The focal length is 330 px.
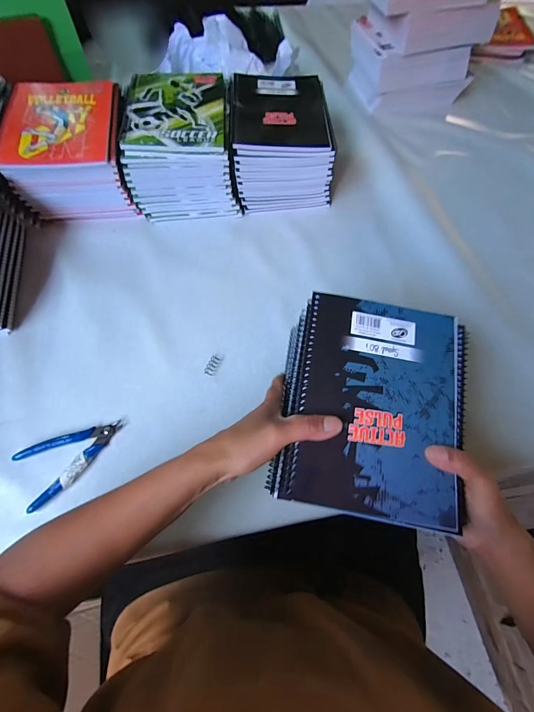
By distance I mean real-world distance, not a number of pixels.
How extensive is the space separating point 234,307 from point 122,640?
467 mm

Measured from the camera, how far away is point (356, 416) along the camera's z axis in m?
0.299

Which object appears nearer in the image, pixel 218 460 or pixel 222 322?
pixel 218 460

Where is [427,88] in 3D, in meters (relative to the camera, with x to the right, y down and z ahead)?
(0.334, -0.556, 0.696)

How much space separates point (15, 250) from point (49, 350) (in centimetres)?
17.6

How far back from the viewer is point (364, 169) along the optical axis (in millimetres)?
637

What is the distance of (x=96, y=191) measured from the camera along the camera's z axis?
512 millimetres

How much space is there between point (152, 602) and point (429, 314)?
19.48 inches

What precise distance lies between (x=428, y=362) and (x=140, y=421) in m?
0.338

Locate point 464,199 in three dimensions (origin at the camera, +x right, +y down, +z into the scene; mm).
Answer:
(359, -283, 607)

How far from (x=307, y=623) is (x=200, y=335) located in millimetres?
350

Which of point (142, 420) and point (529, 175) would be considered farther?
point (529, 175)

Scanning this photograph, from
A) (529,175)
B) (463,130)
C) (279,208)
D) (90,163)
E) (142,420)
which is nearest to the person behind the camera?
(142,420)

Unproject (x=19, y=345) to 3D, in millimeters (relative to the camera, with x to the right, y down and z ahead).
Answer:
(-338, -14, 458)

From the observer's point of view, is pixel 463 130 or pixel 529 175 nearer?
pixel 529 175

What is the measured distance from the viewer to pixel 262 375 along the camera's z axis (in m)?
0.456

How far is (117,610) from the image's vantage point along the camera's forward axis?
476 mm

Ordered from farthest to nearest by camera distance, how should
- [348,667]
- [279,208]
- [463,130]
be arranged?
1. [463,130]
2. [279,208]
3. [348,667]

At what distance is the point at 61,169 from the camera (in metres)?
0.463

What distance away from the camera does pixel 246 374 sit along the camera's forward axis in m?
0.456

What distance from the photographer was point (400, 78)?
2.180ft

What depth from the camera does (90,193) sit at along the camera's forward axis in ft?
1.687

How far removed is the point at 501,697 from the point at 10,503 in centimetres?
134.6
